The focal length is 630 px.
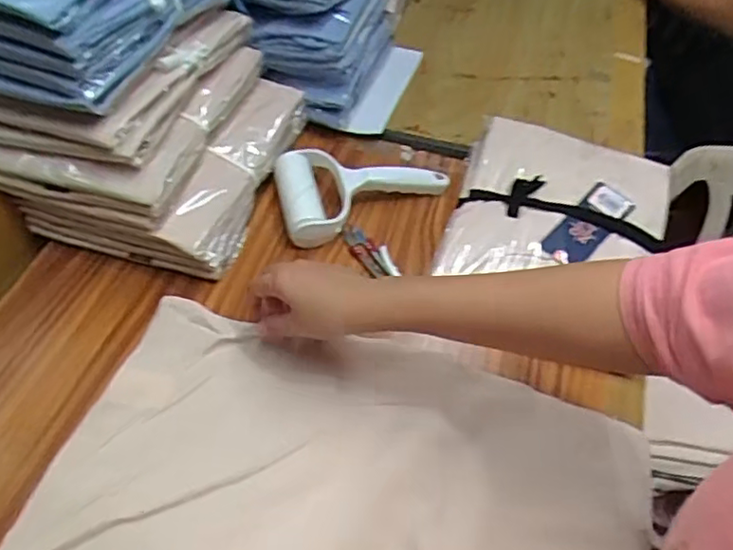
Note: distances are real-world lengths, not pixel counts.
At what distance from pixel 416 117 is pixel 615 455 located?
1.533 feet

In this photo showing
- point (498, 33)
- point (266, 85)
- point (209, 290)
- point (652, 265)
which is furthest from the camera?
point (498, 33)

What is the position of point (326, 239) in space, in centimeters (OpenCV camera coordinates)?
(-4.2, -3.7, 66.1)

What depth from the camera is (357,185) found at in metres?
0.684

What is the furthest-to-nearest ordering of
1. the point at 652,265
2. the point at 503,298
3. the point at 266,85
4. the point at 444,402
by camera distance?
1. the point at 266,85
2. the point at 444,402
3. the point at 503,298
4. the point at 652,265

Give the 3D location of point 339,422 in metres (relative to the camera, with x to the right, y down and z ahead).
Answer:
(-0.023, 0.127, 0.541)

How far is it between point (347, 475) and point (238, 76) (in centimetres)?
43.3

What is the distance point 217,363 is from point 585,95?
61.6 cm

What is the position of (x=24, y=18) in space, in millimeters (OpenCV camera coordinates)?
(-251, -188, 462)

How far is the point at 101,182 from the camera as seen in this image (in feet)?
1.829

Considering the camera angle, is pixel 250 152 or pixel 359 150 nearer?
pixel 250 152

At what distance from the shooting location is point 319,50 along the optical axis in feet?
2.351

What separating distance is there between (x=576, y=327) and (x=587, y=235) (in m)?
0.226

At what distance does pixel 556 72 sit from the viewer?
892 mm

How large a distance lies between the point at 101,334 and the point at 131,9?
11.76 inches

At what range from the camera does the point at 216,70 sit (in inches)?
25.42

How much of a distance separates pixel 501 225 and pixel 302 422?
0.923 ft

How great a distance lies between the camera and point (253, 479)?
19.81 inches

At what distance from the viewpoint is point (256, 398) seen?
21.70 inches

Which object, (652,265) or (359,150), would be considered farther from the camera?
(359,150)

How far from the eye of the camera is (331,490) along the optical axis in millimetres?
499

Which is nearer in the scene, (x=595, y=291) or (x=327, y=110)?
(x=595, y=291)

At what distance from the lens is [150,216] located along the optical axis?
567 mm
